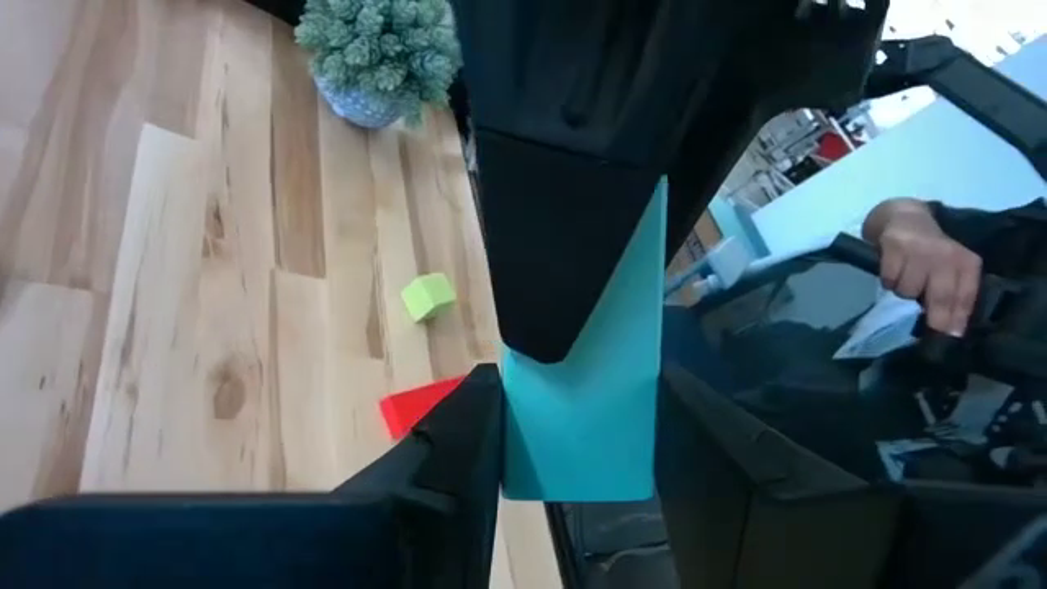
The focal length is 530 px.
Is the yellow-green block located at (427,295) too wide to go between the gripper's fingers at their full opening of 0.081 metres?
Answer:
No
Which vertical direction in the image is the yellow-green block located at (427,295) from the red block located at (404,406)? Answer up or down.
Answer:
up
